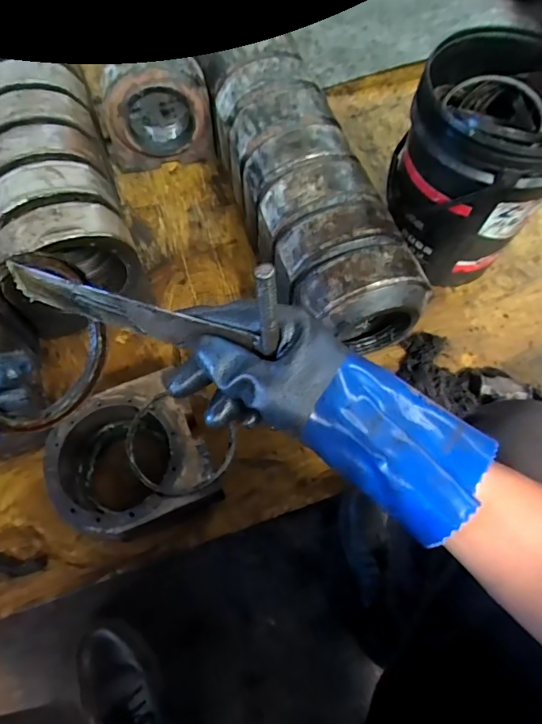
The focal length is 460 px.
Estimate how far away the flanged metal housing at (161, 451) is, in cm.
76.8
